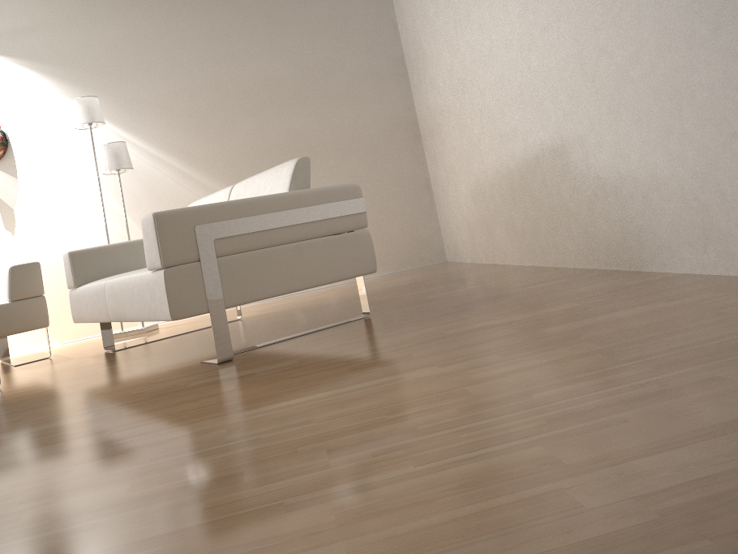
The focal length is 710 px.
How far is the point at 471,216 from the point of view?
4.86 metres

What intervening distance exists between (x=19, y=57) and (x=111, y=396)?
13.1ft

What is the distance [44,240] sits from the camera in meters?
5.38

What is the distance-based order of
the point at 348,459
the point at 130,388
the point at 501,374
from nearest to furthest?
the point at 348,459, the point at 501,374, the point at 130,388

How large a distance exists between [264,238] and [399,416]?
4.81 feet

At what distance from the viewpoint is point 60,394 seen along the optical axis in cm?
272

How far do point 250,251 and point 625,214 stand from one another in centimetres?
147

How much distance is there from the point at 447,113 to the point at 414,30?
836mm

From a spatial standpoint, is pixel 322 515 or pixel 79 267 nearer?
pixel 322 515

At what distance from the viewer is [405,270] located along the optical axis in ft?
18.9

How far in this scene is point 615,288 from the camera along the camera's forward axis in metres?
2.48

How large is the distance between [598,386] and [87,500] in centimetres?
92

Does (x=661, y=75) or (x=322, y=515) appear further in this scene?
(x=661, y=75)

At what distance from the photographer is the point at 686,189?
2.34 metres

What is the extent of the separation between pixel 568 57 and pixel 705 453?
2.31m

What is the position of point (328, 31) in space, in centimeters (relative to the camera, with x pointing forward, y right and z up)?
(561, -34, 201)

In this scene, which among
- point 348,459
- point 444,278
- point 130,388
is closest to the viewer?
point 348,459

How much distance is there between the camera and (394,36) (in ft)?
18.6

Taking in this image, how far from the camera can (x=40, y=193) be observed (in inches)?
211

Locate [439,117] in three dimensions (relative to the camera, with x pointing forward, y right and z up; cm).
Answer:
(509, 52, 116)

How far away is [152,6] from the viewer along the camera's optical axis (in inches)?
213

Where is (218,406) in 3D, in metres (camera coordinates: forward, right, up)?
(1.88, -0.38, -0.32)

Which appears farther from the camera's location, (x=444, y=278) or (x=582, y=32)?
(x=444, y=278)
